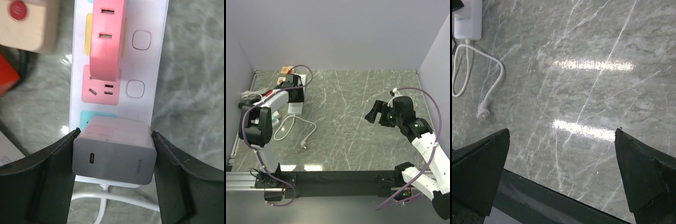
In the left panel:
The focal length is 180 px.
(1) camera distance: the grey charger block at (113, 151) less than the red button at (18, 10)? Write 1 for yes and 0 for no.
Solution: 1
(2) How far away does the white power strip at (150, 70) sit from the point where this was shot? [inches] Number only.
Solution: 6.2
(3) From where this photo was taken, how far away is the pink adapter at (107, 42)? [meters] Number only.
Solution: 0.120
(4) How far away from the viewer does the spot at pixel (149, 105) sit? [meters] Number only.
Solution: 0.164
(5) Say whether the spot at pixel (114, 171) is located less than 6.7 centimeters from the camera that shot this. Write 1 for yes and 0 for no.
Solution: 0
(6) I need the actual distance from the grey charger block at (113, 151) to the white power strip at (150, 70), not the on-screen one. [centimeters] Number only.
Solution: 8.2
